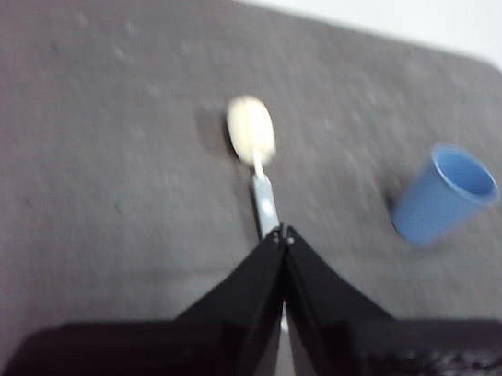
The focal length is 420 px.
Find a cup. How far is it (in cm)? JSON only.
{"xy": [453, 187], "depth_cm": 44.2}
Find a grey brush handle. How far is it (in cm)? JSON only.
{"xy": [264, 215], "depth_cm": 43.0}
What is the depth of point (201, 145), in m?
0.495
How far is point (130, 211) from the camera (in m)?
0.394
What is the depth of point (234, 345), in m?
0.065
